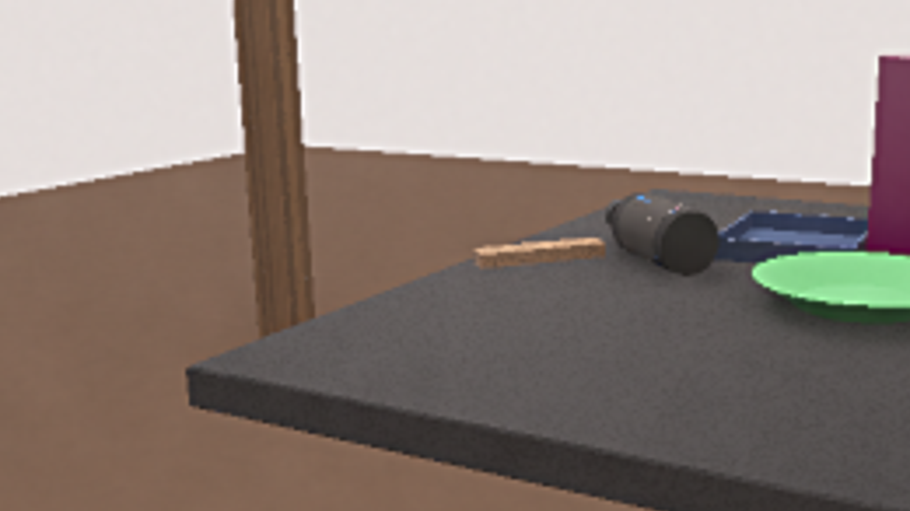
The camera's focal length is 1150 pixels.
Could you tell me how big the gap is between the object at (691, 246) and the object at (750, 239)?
About 0.02 m

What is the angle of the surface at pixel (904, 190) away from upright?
About 1 deg

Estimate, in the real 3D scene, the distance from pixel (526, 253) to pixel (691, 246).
About 0.15 m

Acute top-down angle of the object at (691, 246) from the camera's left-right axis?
About 73 deg

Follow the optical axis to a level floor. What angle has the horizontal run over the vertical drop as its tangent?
About 77 deg

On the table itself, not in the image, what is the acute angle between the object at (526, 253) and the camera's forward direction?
About 74 deg

